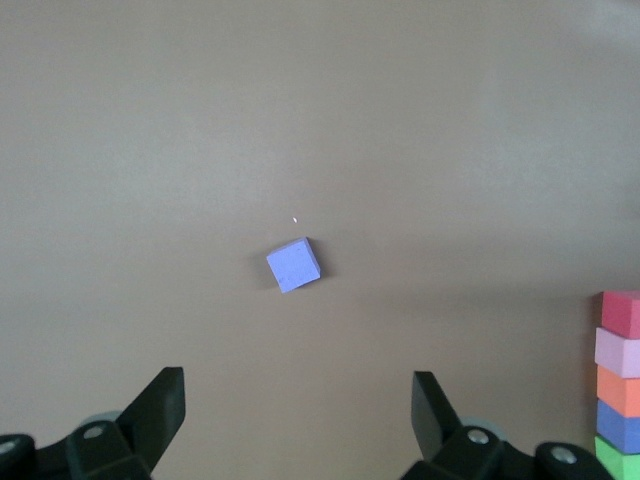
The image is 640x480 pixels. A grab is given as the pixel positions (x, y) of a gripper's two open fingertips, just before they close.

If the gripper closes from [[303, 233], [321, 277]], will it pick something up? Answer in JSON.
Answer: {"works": true}

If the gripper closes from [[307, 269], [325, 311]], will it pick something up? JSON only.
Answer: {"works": false, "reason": "finger_hits_object"}

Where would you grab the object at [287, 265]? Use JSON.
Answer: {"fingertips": [[270, 274], [320, 252]]}

